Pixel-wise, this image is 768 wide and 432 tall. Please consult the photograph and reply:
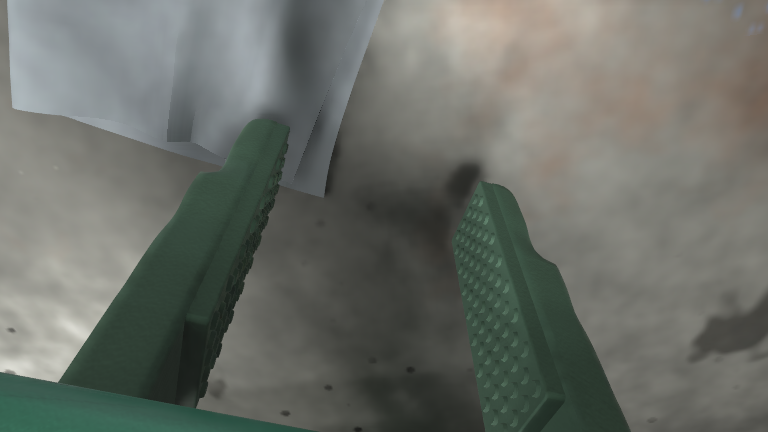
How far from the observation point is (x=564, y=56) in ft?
0.456

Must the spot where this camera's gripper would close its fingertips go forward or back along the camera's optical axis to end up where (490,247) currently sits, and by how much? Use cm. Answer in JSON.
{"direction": "back", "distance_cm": 2.9}

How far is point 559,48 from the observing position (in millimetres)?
138

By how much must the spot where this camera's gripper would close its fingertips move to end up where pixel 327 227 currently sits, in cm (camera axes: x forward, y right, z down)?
(2.6, -1.8, 1.7)

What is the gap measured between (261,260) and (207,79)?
0.068m

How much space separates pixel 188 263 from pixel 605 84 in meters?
0.124

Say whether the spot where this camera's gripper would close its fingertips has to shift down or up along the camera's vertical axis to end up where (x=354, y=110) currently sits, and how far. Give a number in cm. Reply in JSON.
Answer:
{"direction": "up", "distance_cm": 1.9}

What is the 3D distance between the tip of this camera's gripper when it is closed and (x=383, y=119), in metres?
0.017

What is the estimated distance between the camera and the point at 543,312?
0.309ft

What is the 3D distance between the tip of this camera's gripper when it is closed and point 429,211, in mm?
31

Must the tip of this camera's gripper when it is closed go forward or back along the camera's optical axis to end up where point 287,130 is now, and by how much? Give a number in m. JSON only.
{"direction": "back", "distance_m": 0.020}

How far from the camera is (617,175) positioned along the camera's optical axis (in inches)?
6.28

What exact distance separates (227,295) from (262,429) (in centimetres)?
3.9

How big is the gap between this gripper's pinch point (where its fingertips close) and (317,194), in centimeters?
2.7

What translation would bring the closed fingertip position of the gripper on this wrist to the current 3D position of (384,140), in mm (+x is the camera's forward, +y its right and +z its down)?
(8, 2, -10)

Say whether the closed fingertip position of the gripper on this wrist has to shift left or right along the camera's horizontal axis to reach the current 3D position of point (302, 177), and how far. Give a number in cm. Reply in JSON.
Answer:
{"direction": "left", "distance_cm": 2.4}

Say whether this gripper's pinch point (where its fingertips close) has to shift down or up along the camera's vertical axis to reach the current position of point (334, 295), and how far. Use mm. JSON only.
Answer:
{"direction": "down", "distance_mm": 44}

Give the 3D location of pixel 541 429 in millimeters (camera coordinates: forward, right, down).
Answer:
(83, 26, 36)

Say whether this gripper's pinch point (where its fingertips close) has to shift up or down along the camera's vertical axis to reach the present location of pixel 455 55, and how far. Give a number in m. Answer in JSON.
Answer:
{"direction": "up", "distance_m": 0.032}

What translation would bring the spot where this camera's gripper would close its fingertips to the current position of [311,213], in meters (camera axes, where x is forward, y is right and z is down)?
(0.023, -0.023, 0.012)
